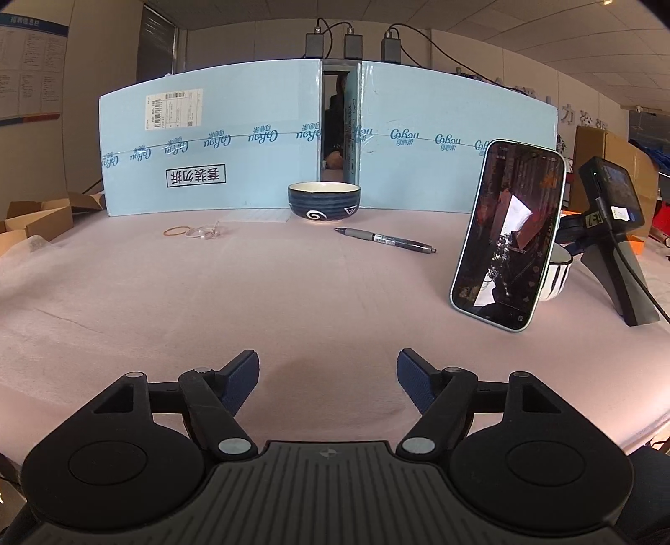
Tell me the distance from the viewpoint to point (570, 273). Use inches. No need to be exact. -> 13 in.
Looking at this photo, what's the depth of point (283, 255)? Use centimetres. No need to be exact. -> 35 cm.
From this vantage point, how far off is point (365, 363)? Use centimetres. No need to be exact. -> 19 cm.
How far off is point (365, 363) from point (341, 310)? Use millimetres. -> 65 mm.
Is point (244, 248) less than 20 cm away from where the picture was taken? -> Nope.
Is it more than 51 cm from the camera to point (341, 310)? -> Nope.
